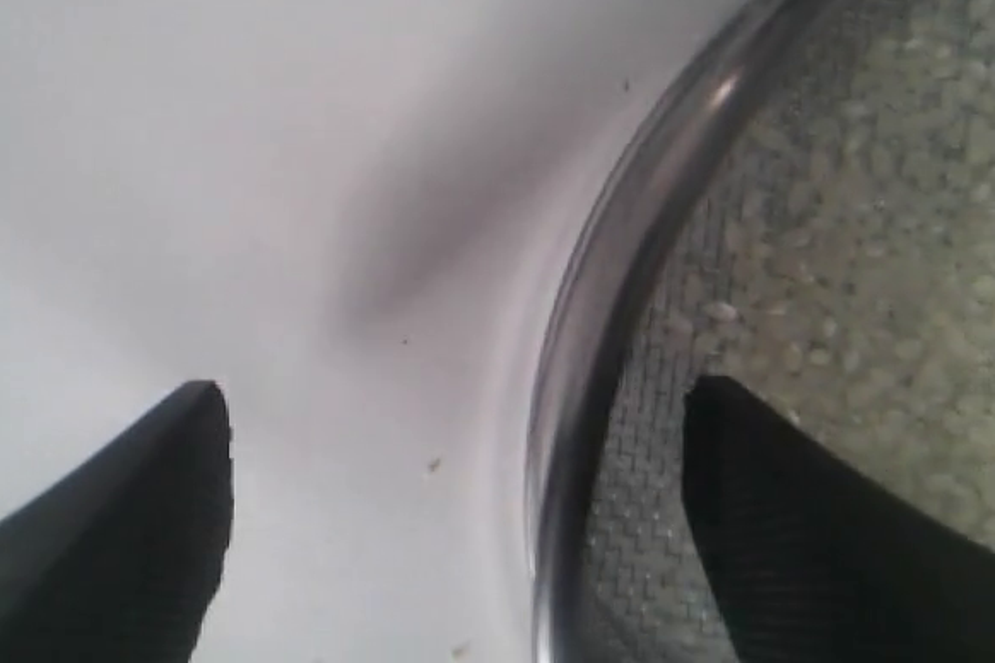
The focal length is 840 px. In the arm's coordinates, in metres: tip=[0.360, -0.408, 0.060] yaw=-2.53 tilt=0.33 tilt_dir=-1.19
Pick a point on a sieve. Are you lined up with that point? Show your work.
Sieve: pixel (787, 236)
Going straight down, the gripper lands at: (445, 398)
Error right in the picture: about 0.053 m
Error up in the picture: about 0.028 m
Picture right, in the arm's axes = (cos(yaw), sin(yaw)) = (cos(-2.53), sin(-2.53)) = (-0.819, -0.574)
Picture up, in the arm's axes = (-sin(yaw), cos(yaw)) = (0.574, -0.819)
Move = error right * picture right + error up * picture up = 0.053 * (-0.819, -0.574) + 0.028 * (0.574, -0.819) = (-0.027, -0.053) m
Goal = tip + move = (0.360, -0.408) + (-0.027, -0.053) = (0.333, -0.461) m
Length of the move = sqrt((-0.027)^2 + (-0.053)^2) = 0.059 m
Lined up (within 0.02 m)? 0.059 >= 0.02, so no
